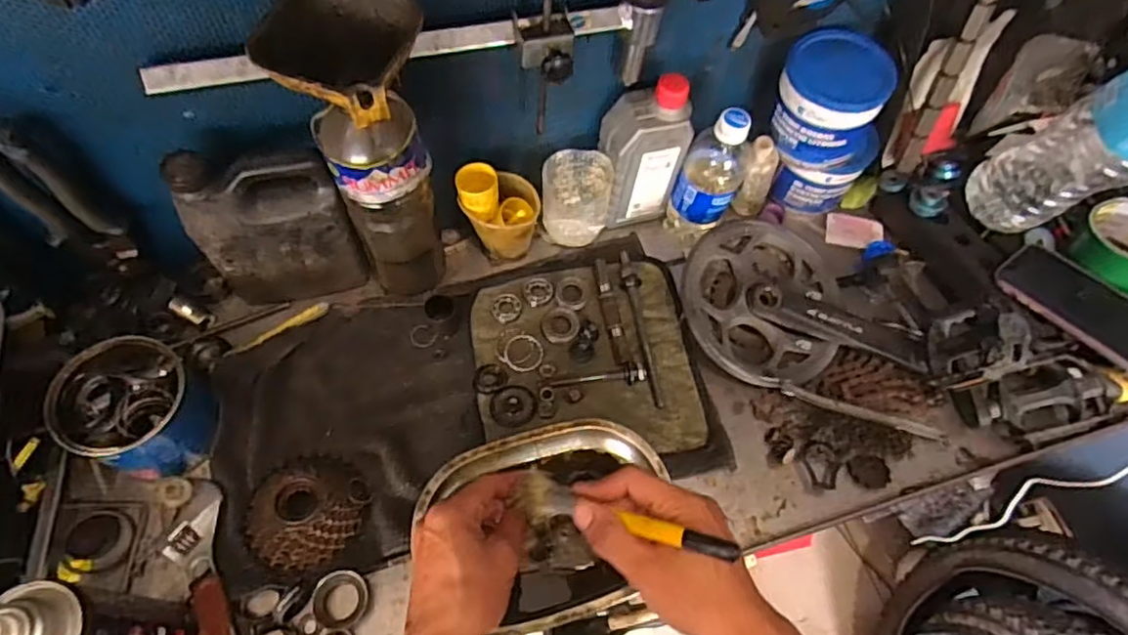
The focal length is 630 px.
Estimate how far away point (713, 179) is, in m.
0.642
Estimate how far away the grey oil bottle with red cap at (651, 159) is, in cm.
66.7
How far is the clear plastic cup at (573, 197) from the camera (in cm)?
68.1
